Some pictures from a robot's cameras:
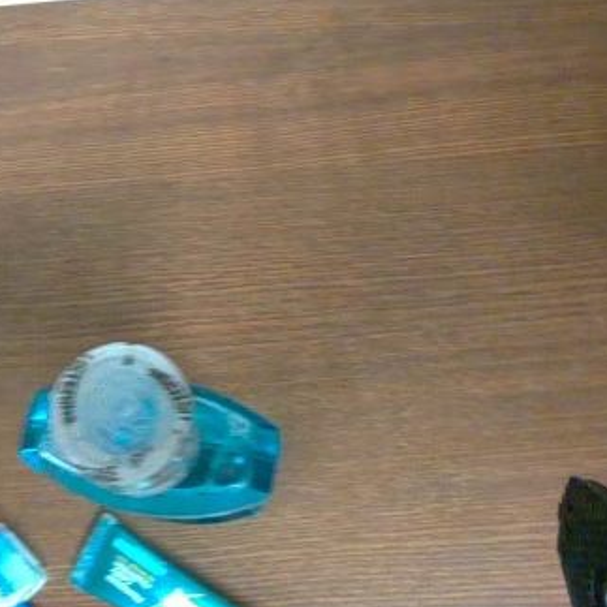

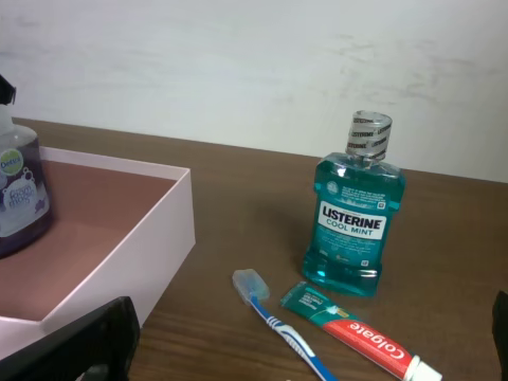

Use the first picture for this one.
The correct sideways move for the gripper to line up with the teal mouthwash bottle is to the left.
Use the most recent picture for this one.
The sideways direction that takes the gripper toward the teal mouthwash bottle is right.
